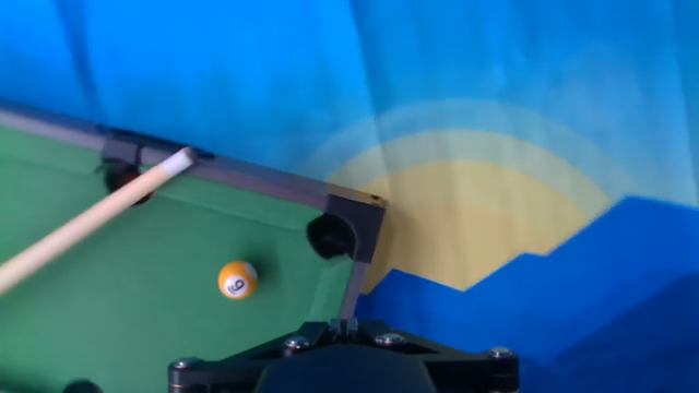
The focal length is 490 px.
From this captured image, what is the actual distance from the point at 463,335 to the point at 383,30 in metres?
0.252

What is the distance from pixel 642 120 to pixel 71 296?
444 millimetres

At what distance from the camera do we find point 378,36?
37.8 centimetres

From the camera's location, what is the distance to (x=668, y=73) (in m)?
0.372

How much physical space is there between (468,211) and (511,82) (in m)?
0.104

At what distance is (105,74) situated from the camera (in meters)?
0.390

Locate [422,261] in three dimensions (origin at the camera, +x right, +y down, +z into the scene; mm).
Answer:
(56, 56, 399)

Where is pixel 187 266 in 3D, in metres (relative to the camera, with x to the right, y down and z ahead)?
(-0.117, 0.053, 0.351)

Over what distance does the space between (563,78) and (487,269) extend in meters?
0.158

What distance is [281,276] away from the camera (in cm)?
34.8

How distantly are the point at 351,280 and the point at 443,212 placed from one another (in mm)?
106

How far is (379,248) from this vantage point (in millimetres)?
399

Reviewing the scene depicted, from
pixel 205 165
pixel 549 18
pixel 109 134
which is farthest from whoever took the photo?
pixel 549 18

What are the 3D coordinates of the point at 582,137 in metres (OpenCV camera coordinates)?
(0.177, -0.042, 0.381)

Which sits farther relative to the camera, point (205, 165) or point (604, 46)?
point (604, 46)

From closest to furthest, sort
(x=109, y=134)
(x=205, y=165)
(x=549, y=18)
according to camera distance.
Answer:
(x=205, y=165) → (x=109, y=134) → (x=549, y=18)

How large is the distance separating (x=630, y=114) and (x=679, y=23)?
0.074 meters

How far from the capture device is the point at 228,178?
0.325 metres

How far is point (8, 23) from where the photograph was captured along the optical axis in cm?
38.8

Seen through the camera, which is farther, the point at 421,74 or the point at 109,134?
the point at 421,74

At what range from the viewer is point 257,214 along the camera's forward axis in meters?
0.328

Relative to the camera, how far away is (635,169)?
0.382 metres
